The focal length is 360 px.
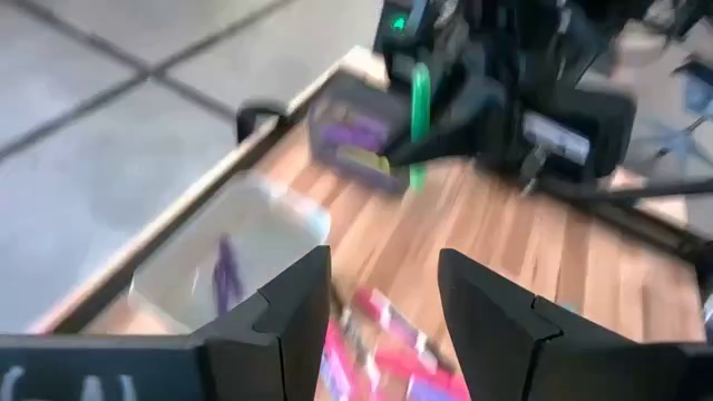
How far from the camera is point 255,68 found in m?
2.04

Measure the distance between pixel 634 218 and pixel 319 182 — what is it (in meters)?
0.57

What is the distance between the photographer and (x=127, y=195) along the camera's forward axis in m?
1.43

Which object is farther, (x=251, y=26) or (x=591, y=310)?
(x=251, y=26)

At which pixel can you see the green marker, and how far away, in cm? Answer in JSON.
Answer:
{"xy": [420, 106], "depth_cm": 23.3}

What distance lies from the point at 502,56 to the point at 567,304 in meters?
0.44

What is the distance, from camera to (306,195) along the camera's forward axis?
1.838 feet

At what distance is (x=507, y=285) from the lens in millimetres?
81

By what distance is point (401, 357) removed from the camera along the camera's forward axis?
1.426ft

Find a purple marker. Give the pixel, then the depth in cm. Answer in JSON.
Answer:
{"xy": [228, 273], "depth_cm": 45.4}

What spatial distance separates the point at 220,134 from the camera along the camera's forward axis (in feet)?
5.59

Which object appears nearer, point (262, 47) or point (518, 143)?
point (518, 143)

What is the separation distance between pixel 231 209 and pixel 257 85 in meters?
1.68

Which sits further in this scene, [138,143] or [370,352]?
[138,143]

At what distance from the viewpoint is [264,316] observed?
0.06 m

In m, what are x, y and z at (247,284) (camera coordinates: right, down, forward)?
(-0.140, 0.101, 0.454)

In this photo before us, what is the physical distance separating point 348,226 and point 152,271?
263 millimetres

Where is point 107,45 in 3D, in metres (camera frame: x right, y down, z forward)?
(-1.378, -0.873, 1.953)

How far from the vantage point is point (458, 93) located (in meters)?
0.26
